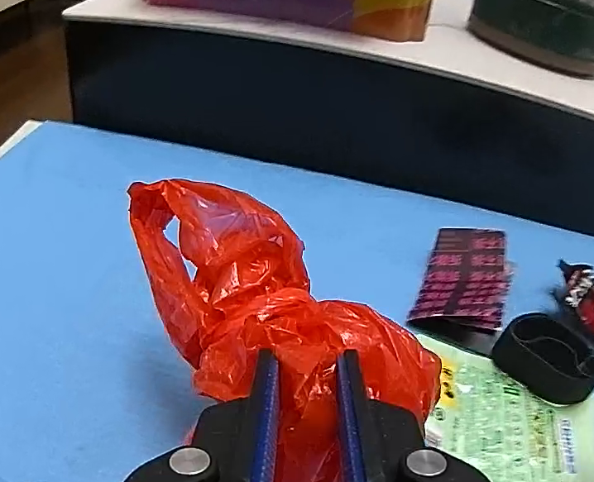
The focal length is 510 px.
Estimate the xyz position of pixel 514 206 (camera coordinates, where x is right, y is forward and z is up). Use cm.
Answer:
(17.2, 37.7, 2.7)

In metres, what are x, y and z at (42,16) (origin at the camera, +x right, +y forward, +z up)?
(-1.008, 1.687, 0.881)

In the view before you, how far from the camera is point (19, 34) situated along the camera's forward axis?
1537 mm

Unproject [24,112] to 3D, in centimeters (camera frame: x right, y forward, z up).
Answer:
(-70.2, 114.7, 32.7)

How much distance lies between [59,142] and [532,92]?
370 mm

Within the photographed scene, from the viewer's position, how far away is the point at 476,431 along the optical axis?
0.229 metres

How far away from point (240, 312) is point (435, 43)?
1.066 feet

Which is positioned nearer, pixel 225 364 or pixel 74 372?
pixel 225 364

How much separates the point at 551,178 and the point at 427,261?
13.0cm

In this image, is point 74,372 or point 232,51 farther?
point 232,51

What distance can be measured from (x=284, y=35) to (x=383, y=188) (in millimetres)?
138

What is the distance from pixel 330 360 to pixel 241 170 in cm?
28.3

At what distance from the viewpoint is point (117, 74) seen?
1.290ft

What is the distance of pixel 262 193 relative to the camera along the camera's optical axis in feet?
1.194

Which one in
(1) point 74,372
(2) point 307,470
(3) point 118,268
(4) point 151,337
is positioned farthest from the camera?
(3) point 118,268

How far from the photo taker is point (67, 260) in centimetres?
28.9

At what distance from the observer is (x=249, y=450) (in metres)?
0.080

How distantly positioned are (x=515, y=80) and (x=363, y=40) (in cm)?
11.9

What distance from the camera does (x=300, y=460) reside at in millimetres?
112

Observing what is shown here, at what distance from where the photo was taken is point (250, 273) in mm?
163

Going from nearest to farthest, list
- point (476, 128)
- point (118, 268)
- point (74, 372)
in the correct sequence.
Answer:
point (74, 372) < point (118, 268) < point (476, 128)

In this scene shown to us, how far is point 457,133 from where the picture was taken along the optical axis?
357mm

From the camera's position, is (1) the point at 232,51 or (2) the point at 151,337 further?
(1) the point at 232,51
